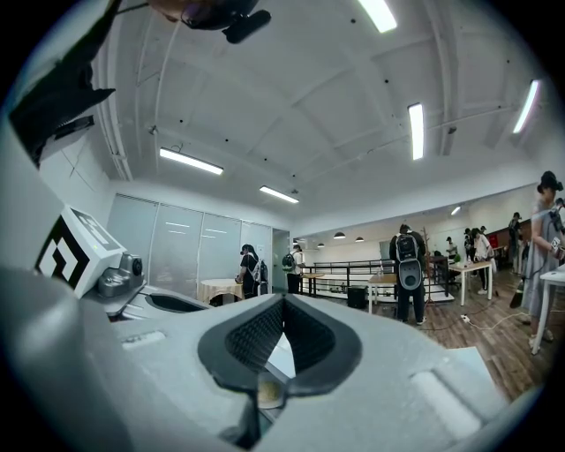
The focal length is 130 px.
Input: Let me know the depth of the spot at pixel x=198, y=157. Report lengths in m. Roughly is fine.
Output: Looks like 2.83 meters.
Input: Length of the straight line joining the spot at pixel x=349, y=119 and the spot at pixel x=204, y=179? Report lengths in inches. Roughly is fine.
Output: Looks like 149 inches.
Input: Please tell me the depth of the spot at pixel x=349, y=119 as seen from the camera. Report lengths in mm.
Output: It's about 2024 millimeters away.
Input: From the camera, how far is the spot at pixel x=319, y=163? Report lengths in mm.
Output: Looks like 3309 millimeters.
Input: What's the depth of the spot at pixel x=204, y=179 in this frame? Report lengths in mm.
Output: Its depth is about 3272 millimeters.
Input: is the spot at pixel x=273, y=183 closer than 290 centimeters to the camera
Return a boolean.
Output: false
